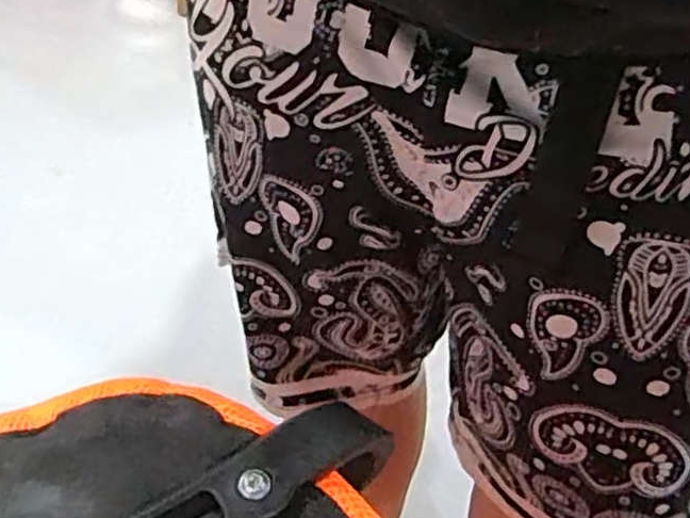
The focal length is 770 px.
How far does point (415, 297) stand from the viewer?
49.1 cm

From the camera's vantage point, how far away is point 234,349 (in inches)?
74.60

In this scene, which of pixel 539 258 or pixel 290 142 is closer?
pixel 539 258

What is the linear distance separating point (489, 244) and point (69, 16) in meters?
1.84

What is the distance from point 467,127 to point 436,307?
0.20 m

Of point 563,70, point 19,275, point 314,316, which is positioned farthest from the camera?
point 19,275

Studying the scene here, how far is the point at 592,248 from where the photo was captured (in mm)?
355

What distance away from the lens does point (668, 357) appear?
1.207 ft

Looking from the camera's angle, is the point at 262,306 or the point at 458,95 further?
the point at 262,306

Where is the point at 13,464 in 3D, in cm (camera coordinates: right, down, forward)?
(-14.1, 8.7, 32.6)

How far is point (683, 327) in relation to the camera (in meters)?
0.36

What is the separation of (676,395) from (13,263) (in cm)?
170.1

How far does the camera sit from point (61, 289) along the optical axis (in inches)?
72.28

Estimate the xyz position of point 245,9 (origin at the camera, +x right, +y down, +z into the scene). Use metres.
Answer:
(-0.048, -0.123, 0.374)

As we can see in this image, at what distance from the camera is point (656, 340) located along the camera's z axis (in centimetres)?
36.4

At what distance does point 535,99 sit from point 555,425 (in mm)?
178

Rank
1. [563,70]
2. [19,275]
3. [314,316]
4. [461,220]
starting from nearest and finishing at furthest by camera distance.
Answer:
[563,70], [461,220], [314,316], [19,275]

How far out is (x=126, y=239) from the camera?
1.93 meters

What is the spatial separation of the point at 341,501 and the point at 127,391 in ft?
0.37

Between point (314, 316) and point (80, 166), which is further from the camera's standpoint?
point (80, 166)

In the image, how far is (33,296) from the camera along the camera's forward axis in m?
1.80

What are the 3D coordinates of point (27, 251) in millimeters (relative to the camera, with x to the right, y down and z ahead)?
(-759, -22, 1823)

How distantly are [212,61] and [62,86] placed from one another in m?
1.67
